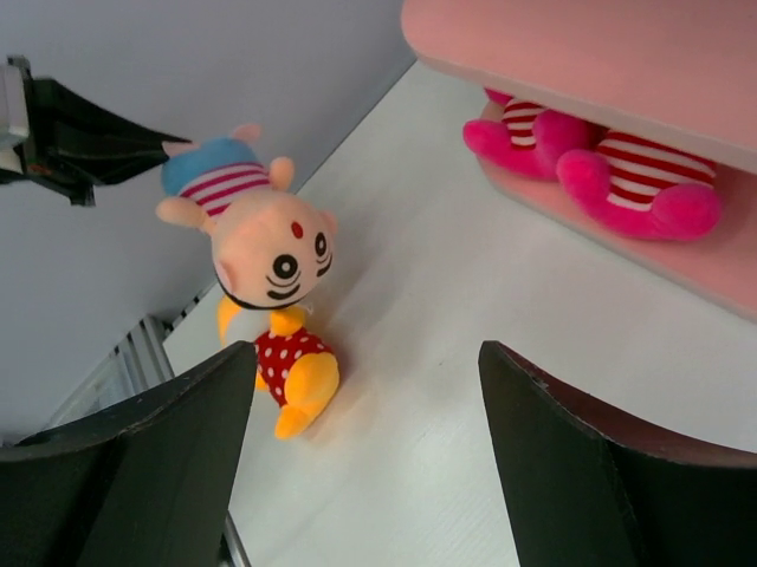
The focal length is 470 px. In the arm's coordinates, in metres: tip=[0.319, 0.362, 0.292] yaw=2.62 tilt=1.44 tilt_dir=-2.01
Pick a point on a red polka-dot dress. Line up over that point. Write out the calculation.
Red polka-dot dress: at (277, 351)
Where the gripper would land: (541, 475)
Error right in the image ≈ -0.222 m
Error up in the image ≈ 0.123 m
Image right, in the arm's axes = (cos(yaw), sin(yaw)) = (cos(2.62), sin(2.62)) = (-0.867, 0.498)
Image up, in the arm's axes = (-sin(yaw), cos(yaw)) = (-0.498, -0.867)
Move = error right * image right + error up * image up = -0.222 * (-0.867, 0.498) + 0.123 * (-0.498, -0.867) = (0.131, -0.217) m
New position = tip + move = (0.319, 0.362) + (0.131, -0.217) = (0.450, 0.145) m
Distance to move = sqrt(0.131^2 + (-0.217)^2) = 0.253 m
Already lined up (within 0.02 m)? 0.253 >= 0.02, so no
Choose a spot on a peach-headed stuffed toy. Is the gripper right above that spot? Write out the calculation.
Peach-headed stuffed toy: at (272, 241)
Where the gripper would land: (541, 475)
Error right in the image ≈ -0.153 m
Error up in the image ≈ 0.167 m
Image right, in the arm's axes = (cos(yaw), sin(yaw)) = (cos(2.62), sin(2.62)) = (-0.867, 0.498)
Image up, in the arm's axes = (-sin(yaw), cos(yaw)) = (-0.498, -0.867)
Move = error right * image right + error up * image up = -0.153 * (-0.867, 0.498) + 0.167 * (-0.498, -0.867) = (0.049, -0.221) m
New position = tip + move = (0.319, 0.362) + (0.049, -0.221) = (0.368, 0.141) m
Distance to move = sqrt(0.049^2 + (-0.221)^2) = 0.226 m
Lined up (within 0.02 m)? 0.226 >= 0.02, so no
